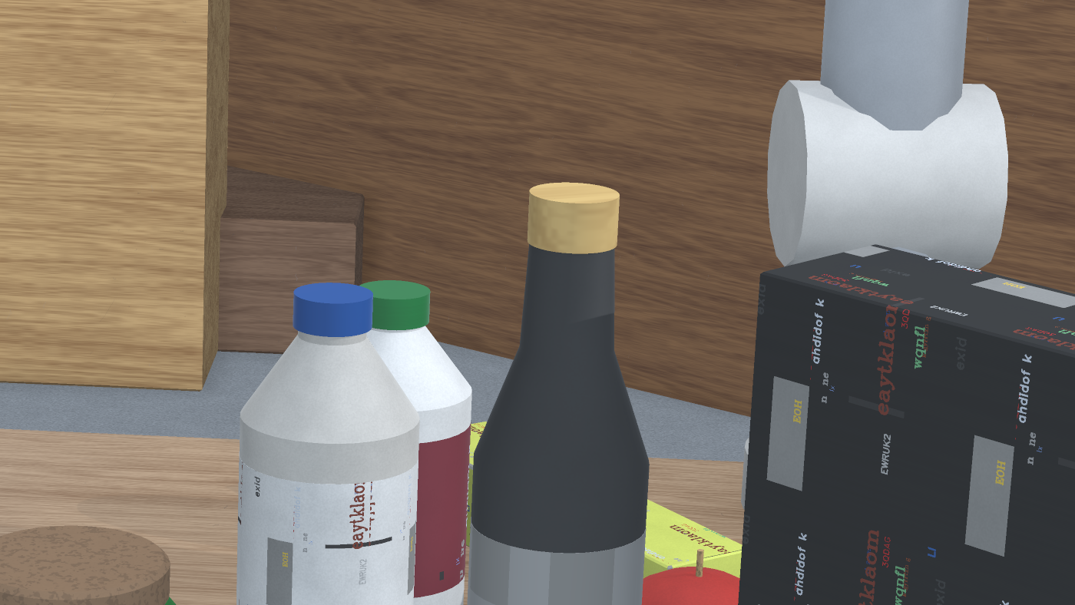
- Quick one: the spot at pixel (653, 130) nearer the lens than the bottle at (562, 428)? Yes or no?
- No
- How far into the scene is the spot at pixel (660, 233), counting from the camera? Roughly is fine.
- Around 4.2 m.
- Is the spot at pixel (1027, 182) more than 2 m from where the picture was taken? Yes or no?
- Yes
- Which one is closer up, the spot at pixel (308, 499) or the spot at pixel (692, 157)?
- The spot at pixel (308, 499), by the look of it.
